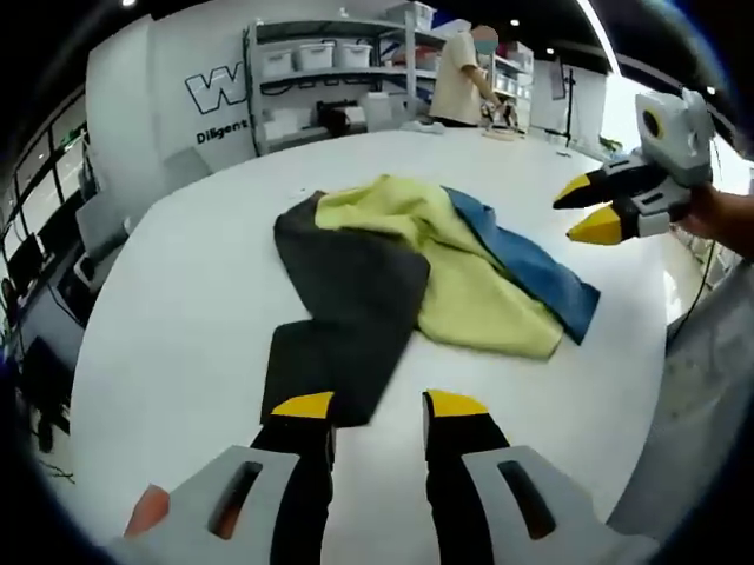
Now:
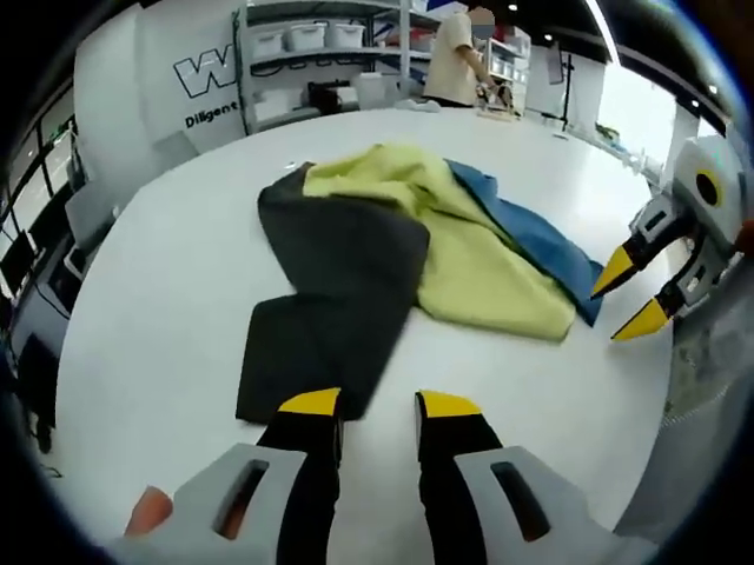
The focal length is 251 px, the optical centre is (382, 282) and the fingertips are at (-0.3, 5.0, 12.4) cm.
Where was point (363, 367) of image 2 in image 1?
[370, 385]
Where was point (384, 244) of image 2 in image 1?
[389, 275]
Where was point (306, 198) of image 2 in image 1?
[319, 229]
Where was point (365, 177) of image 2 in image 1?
[373, 208]
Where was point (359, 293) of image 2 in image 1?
[368, 319]
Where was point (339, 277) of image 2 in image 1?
[350, 304]
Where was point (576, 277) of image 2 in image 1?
[566, 299]
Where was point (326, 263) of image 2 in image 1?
[338, 291]
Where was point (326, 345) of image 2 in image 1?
[338, 365]
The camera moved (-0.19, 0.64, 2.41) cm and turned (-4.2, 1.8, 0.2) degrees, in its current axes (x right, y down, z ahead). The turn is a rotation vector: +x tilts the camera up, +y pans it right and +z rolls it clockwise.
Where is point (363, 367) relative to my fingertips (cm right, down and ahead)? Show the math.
Match in image 1: (370, 385)
Lens distortion: small
Without the rotation = (370, 385) rotated by (4.2, -1.8, -0.2) degrees = (363, 364)
Shift in y = 364 - 367 = -3 px, too small to triangulate
Estimated depth ~ 13.3 cm
Right of the camera ~ -1.1 cm
Down from the camera ~ 4.7 cm
Offset = (right, down, depth) - fingertips = (-1.1, 4.7, 13.3) - (-0.3, 5.0, 12.4) = (-0.8, -0.3, 0.9) cm
Between the fingers? maybe
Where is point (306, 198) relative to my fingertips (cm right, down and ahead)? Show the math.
Match in image 1: (319, 229)
Lens distortion: too large to triangulate
Estimated depth ~ 22.5 cm
Right of the camera ~ -7.3 cm
Down from the camera ~ -8.1 cm
Offset = (right, down, depth) - fingertips = (-7.3, -8.1, 22.5) - (-0.3, 5.0, 12.4) = (-7.0, -13.1, 10.1) cm
Between the fingers? no
